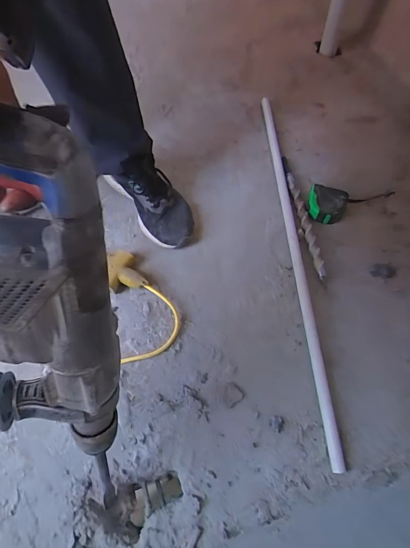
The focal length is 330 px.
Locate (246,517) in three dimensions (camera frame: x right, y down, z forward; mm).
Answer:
(63, 364, 487)

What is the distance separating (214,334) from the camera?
2.036 ft

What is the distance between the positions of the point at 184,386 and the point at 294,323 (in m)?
0.24

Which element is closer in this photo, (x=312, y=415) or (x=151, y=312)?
(x=312, y=415)

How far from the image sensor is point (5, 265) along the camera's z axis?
0.775 feet

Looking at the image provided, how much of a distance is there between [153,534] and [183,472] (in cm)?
8.9

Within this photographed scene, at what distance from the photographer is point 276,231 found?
72.3cm

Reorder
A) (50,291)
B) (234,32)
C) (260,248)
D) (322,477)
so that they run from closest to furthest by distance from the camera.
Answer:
(50,291) < (322,477) < (260,248) < (234,32)

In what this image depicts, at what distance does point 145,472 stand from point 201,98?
0.93 m

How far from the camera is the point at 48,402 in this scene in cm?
32.2

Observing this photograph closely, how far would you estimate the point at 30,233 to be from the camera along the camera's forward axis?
24.4 centimetres

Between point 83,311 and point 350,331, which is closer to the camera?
point 83,311

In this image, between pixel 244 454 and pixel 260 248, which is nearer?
pixel 244 454

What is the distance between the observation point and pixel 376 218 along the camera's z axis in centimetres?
76.0

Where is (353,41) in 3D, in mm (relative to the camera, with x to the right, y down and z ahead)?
(429, -671, 943)

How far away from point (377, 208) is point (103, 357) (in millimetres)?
726

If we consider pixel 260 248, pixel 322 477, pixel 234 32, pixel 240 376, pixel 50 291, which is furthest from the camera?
pixel 234 32

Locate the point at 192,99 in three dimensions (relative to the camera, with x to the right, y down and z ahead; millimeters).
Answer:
(-37, -494, 927)

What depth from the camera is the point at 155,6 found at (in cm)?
110.7

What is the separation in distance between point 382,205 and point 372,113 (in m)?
0.30

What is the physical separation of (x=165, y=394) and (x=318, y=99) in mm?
964

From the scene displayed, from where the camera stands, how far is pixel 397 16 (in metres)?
0.86

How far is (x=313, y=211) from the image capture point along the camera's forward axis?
702 mm
